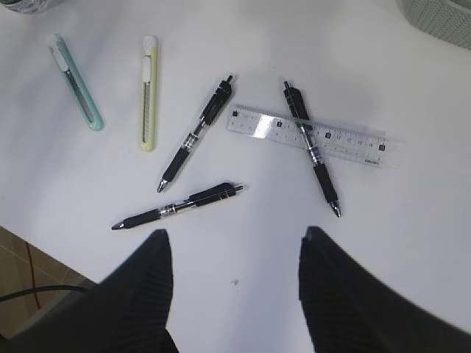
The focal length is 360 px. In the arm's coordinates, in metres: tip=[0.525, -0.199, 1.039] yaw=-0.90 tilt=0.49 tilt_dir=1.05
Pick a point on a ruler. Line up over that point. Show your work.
Ruler: pixel (305, 135)
Spot straight below the gripper: (277, 193)
Gap right in the picture: about 0.030 m
Gap up in the picture: about 0.058 m
Picture right, in the arm's axes = (cos(yaw), sin(yaw)) = (cos(-0.90), sin(-0.90)) = (0.622, -0.783)
Picture up, in the arm's axes = (-sin(yaw), cos(yaw)) = (0.783, 0.622)
Move = gap right * picture right + gap up * picture up = 0.030 * (0.622, -0.783) + 0.058 * (0.783, 0.622) = (0.064, 0.013) m
Goal = tip + move = (0.525, -0.199) + (0.064, 0.013) = (0.589, -0.186) m
Distance to move = sqrt(0.064^2 + 0.013^2) = 0.065 m
Already lined up (within 0.02 m)? 0.065 >= 0.02, so no
